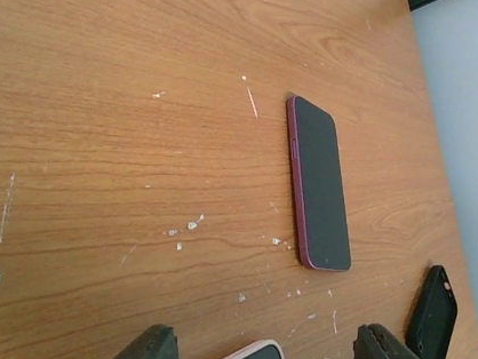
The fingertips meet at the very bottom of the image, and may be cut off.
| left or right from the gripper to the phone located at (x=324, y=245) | right |
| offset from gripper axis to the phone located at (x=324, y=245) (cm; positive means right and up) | (5, -12) |
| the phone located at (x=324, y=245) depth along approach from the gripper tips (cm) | 24 |
